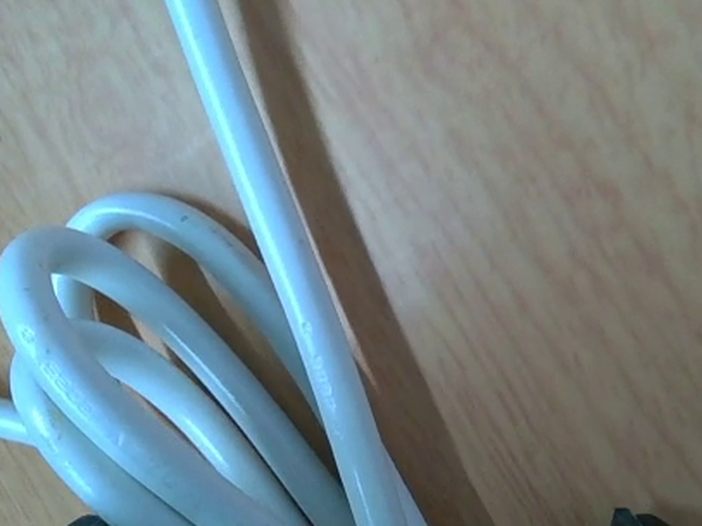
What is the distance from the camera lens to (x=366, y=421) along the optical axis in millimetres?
97

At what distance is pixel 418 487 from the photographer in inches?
4.19

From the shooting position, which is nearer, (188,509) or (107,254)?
(188,509)

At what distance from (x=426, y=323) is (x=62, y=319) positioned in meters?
0.051

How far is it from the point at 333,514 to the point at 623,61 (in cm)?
7.7

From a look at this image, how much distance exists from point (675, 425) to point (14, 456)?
125 mm

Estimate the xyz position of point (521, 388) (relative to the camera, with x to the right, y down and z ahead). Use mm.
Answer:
(25, 19, 98)

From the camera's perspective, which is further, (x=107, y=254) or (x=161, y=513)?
(x=107, y=254)

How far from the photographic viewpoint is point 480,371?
10.0 cm

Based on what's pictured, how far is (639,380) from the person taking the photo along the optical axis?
0.302 feet

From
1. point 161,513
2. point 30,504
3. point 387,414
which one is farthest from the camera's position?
point 30,504

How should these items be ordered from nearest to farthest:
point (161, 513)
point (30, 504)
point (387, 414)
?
point (161, 513)
point (387, 414)
point (30, 504)

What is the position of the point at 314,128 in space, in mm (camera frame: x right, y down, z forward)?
(-5, -20, 104)

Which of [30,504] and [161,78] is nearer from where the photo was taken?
[161,78]

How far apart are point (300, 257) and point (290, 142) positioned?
0.019m

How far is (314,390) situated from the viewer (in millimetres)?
98

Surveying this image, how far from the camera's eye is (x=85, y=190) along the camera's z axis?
12.2 cm

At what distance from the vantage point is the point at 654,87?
8.7cm

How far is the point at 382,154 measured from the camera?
101 millimetres

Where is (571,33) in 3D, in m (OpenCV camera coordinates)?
(0.029, -0.030, 0.090)

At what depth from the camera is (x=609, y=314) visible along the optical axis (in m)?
0.093

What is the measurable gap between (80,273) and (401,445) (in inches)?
2.23
